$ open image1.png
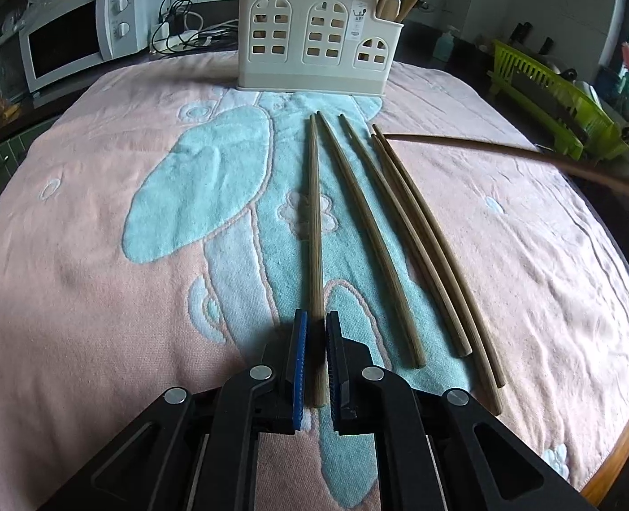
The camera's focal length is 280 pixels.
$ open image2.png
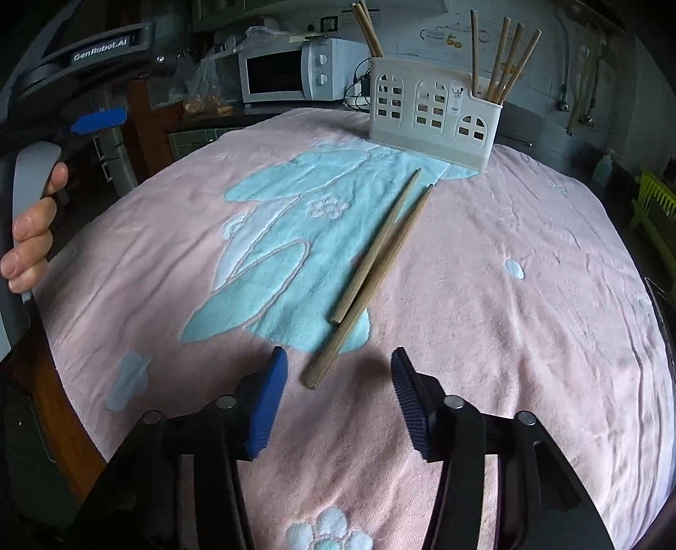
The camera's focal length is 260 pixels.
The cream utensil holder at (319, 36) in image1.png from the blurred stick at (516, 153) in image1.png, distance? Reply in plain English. 30.6 cm
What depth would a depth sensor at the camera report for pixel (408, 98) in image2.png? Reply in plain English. Its depth is about 28.3 cm.
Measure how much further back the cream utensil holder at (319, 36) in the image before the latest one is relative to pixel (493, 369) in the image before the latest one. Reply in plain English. By about 11.5 cm.
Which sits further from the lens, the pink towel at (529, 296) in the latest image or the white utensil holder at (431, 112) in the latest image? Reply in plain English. The white utensil holder lies farther out.
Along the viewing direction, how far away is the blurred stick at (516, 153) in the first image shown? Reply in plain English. I'd say 29.6 cm.
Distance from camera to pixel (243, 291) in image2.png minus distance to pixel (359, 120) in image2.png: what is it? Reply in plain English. Close to -30.8 cm.
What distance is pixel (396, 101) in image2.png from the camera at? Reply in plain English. The camera is 29.8 cm from pixel (396, 101) in image2.png.
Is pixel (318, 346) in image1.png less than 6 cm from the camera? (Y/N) N
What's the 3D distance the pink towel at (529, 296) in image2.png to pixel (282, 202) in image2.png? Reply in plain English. 23.0 cm
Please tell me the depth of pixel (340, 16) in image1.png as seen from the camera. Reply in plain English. It's roughly 21.6 cm from the lens.
